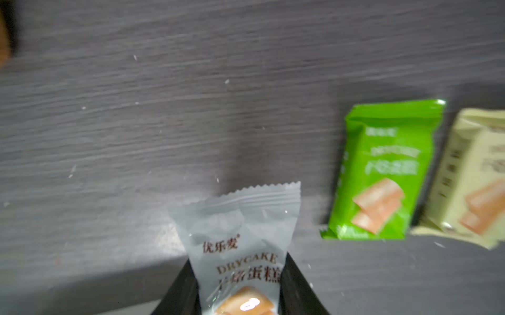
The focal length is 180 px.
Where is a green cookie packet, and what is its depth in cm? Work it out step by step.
Pixel: (388, 153)
Opposite edges: (368, 239), (397, 102)
Size in pixels = sqrt((397 - 368)^2 + (239 - 102)^2) = 140 px
Real size ≈ 7.7 cm
Depth = focal length * real size / size in pixels = 180 * 7.7 / 140 = 9.9 cm
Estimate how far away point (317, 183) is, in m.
0.118
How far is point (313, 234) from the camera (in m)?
0.127
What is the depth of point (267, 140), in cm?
11.1
